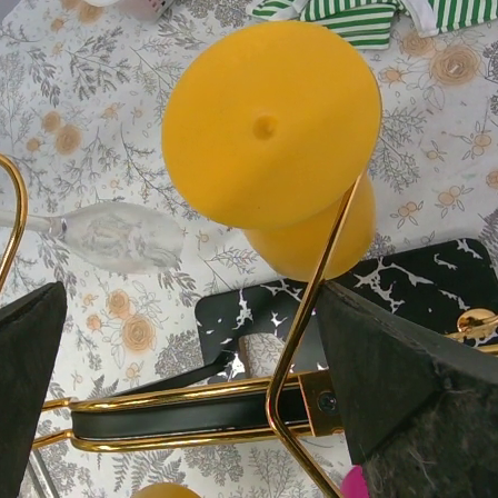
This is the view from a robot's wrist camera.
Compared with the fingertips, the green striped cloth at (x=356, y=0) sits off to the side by 6.1 inches to the right.
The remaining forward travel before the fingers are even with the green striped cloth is 14.1 inches.
